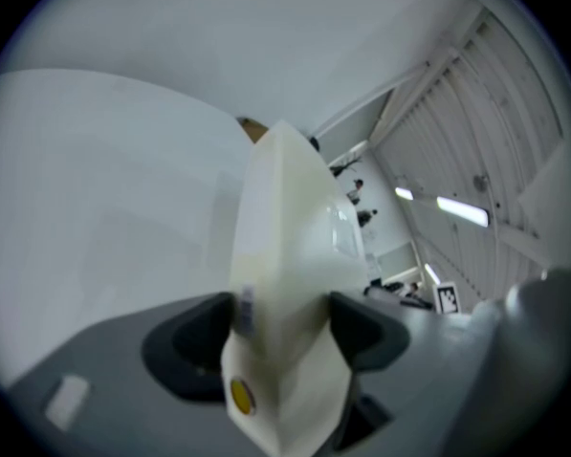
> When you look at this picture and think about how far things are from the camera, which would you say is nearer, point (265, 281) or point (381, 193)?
point (265, 281)
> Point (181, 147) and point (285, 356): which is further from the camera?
point (181, 147)
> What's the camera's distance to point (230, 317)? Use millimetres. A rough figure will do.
80
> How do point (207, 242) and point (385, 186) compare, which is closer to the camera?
point (207, 242)
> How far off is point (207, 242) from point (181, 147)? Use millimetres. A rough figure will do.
170
